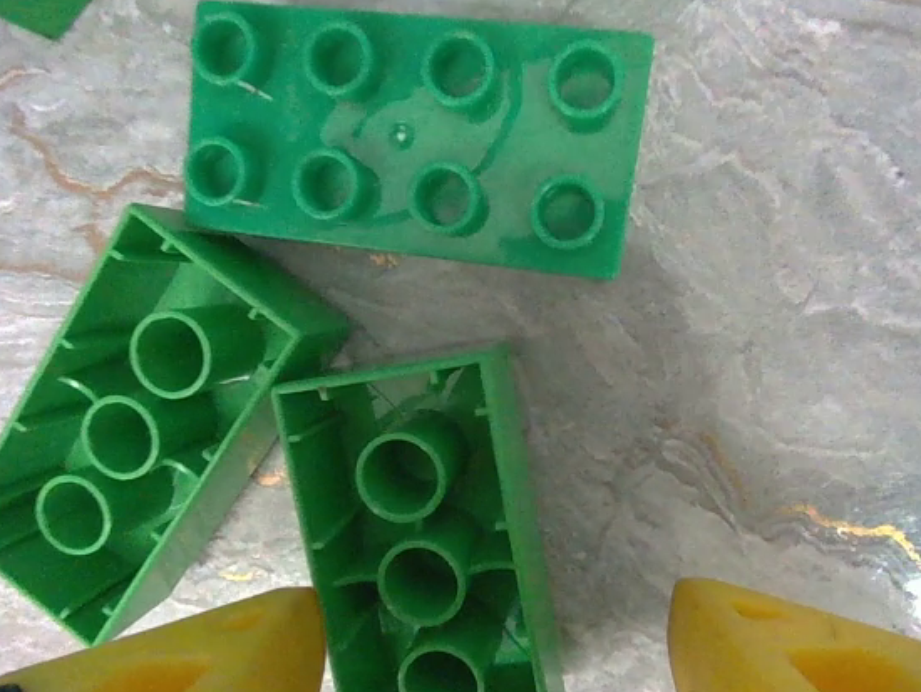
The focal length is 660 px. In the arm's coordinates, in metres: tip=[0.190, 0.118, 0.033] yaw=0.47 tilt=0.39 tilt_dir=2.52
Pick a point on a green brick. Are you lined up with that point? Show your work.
Green brick: pixel (407, 459)
Going straight down, the gripper lands at: (507, 588)
Error right in the picture ≈ -0.016 m
Error up in the picture ≈ 0.020 m
Picture right, in the arm's axes = (cos(yaw), sin(yaw)) = (cos(0.47), sin(0.47)) = (0.892, 0.453)
Picture up, in the arm's axes = (-sin(yaw), cos(yaw)) = (-0.453, 0.892)
Move = error right * picture right + error up * picture up = -0.016 * (0.892, 0.453) + 0.020 * (-0.453, 0.892) = (-0.023, 0.011) m
Goal = tip + move = (0.190, 0.118) + (-0.023, 0.011) = (0.167, 0.129) m
Length of the move = sqrt((-0.023)^2 + 0.011^2) = 0.025 m
Lined up (within 0.02 m)? 0.025 >= 0.02, so no
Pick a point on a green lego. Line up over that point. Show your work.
Green lego: pixel (459, 139)
Going straight down, the gripper lands at: (507, 588)
Error right in the picture ≈ -0.004 m
Error up in the picture ≈ 0.066 m
Picture right, in the arm's axes = (cos(yaw), sin(yaw)) = (cos(0.47), sin(0.47)) = (0.892, 0.453)
Picture up, in the arm's axes = (-sin(yaw), cos(yaw)) = (-0.453, 0.892)
Move = error right * picture right + error up * picture up = -0.004 * (0.892, 0.453) + 0.066 * (-0.453, 0.892) = (-0.033, 0.057) m
Goal = tip + move = (0.190, 0.118) + (-0.033, 0.057) = (0.157, 0.175) m
Length of the move = sqrt((-0.033)^2 + 0.057^2) = 0.066 m
Already lined up (within 0.02 m)? 0.066 >= 0.02, so no
